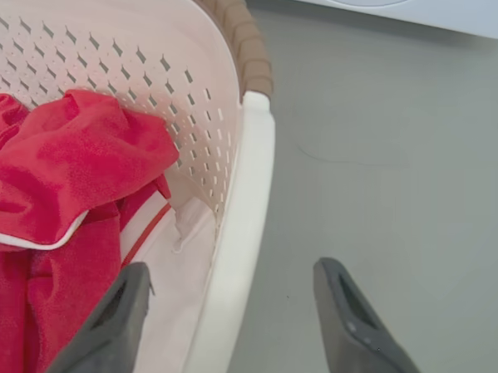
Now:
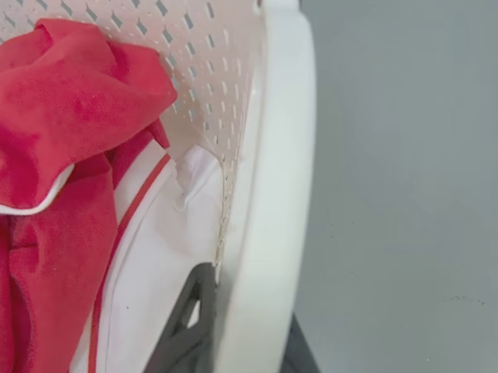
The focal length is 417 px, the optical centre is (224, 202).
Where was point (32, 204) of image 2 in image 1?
[51, 241]
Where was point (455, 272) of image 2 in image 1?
[407, 320]
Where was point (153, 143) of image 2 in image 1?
[156, 194]
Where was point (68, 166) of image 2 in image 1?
[84, 211]
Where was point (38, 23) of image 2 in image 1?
[67, 93]
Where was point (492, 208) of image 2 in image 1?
[439, 266]
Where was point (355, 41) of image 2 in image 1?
[327, 119]
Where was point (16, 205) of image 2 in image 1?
[38, 241]
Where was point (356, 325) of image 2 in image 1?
[320, 364]
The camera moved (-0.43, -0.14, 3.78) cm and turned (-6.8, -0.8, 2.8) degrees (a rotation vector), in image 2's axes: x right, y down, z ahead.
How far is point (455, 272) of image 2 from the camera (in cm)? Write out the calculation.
In image 1: (407, 320)
Lens distortion: small
Corrected for the turn = (407, 320) rotated by (6.8, 0.8, -2.8) degrees = (414, 260)
Shift in x = 414 - 455 = -41 px
Pixels from centre = 414 - 224 = 190 px
Depth = (focal length * move right - pixels from centre * move ahead) / shift = (417 * (-0.43) - 190 * 3.78) / (-41) = (-179.31 - 718.2) / (-41) = -897.51 / (-41) = 21.9 cm
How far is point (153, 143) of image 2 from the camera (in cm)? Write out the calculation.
In image 1: (156, 194)
Lens distortion: small
Corrected for the turn = (156, 194) rotated by (6.8, 0.8, -2.8) degrees = (160, 147)
Shift in x = 160 - 153 = 7 px, too small to triangulate
Depth: about 17.4 cm
